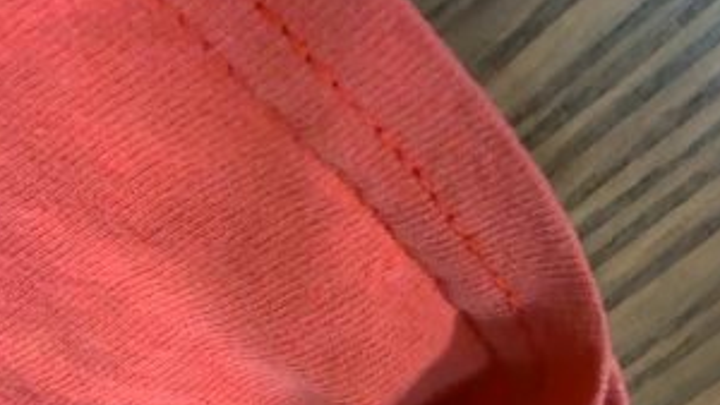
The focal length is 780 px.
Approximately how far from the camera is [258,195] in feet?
0.245

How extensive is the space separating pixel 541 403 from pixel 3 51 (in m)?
0.065

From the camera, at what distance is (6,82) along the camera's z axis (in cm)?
6.8

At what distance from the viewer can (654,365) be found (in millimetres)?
91

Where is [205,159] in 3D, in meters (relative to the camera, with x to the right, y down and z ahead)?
(-0.014, -0.004, 0.073)

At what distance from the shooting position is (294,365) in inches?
3.29

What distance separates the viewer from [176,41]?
0.067 m

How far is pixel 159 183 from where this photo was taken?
0.073 meters

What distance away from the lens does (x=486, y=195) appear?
75 mm

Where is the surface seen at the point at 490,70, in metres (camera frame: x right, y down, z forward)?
(0.012, -0.012, 0.071)

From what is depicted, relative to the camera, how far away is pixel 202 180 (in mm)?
74

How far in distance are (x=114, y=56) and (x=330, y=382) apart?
1.60 inches

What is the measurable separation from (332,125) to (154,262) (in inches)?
0.89

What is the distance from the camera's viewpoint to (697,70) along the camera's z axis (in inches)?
2.89

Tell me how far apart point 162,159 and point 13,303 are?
0.022m

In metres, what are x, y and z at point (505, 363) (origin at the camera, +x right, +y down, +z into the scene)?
(0.016, 0.018, 0.086)
